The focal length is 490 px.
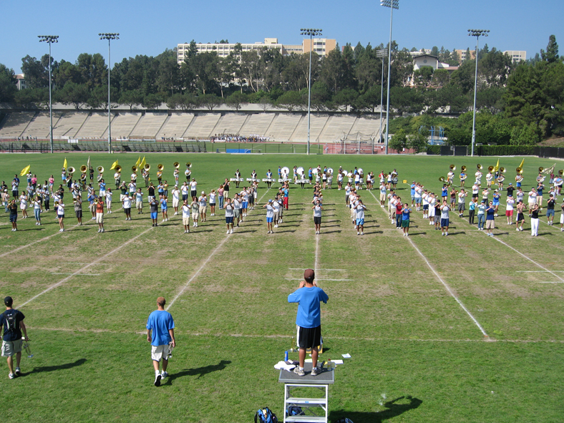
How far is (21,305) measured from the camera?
1290cm

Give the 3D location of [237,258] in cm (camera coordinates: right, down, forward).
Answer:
(-165, 174, 1797)

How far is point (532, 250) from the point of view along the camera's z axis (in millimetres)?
19251

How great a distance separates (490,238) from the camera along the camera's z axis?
21108mm

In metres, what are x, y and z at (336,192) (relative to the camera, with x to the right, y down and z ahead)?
(3.78, -1.30, 34.13)

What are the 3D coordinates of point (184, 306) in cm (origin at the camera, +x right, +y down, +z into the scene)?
(-260, 254, 1297)

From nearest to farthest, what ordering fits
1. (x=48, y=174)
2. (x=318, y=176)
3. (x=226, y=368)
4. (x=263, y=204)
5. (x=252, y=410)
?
(x=252, y=410) → (x=226, y=368) → (x=263, y=204) → (x=318, y=176) → (x=48, y=174)

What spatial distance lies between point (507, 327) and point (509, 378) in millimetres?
2836

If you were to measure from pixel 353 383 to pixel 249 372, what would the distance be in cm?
195

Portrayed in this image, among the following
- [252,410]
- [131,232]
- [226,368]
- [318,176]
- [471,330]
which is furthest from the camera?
[318,176]

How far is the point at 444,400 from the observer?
8241 millimetres

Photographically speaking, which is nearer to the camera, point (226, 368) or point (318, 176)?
point (226, 368)

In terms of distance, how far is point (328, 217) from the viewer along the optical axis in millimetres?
25613

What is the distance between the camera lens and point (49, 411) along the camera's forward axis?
7879mm

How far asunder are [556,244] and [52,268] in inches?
767

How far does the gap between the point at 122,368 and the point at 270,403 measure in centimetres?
316

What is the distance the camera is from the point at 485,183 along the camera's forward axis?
38085mm

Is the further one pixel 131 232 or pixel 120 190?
pixel 120 190

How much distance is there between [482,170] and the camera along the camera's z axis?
47621 mm

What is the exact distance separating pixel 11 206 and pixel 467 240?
65.7 ft

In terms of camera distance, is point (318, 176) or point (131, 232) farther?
point (318, 176)

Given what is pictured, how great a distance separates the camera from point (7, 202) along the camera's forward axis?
27226 millimetres

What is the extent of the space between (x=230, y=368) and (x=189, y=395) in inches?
46.2
